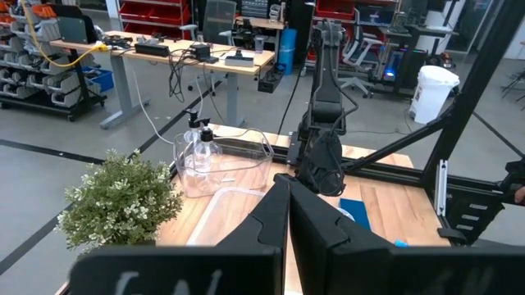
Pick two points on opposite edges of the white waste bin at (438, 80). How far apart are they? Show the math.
True size ~ 62.1 cm
Opposite edges: (413, 116), (444, 69)
Apparent size = sqrt((444 - 413)**2 + (116 - 69)**2) = 56 px
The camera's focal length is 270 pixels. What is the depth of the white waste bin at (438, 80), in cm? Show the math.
Depth = focal length * true size / apparent size = 270 * 62.1 / 56 = 299.4 cm
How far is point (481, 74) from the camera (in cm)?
60.1
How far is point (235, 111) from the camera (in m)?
2.72
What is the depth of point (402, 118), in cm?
329.0
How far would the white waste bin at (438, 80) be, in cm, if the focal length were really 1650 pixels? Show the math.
Depth = focal length * true size / apparent size = 1650 * 62.1 / 56 = 1829.7 cm
